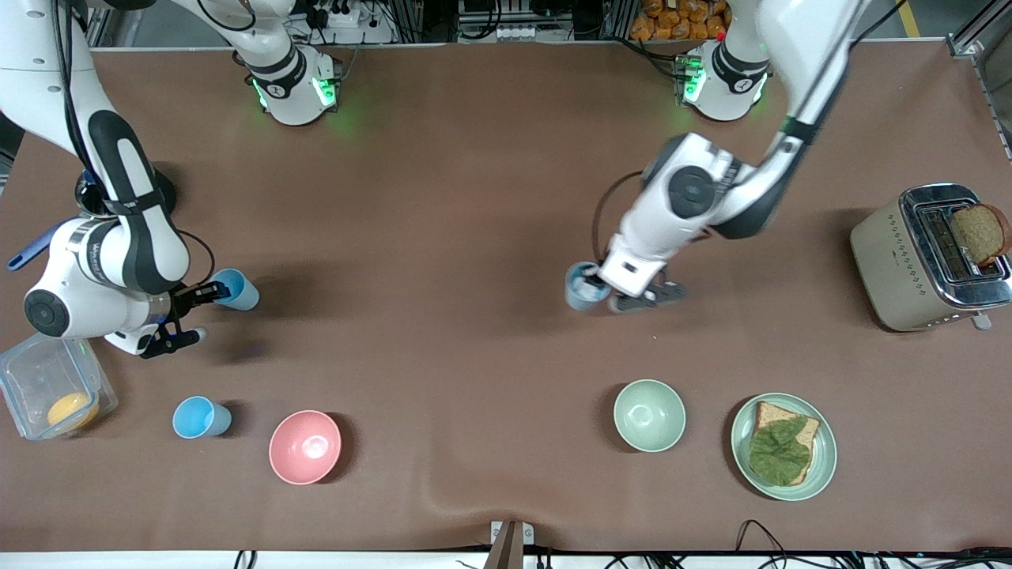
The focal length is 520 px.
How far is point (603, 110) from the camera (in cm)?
127.9
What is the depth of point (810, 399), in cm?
102.6
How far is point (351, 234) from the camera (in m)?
1.179
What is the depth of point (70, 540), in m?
0.968
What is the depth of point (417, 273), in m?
1.142
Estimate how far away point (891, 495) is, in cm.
96.4
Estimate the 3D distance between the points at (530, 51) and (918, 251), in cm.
95.5
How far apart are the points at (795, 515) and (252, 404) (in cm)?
106.4
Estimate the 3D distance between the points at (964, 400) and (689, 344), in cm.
53.7
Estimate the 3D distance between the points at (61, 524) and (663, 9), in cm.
242.4
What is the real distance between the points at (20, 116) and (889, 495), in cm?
147.0
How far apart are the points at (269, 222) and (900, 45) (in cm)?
162.9
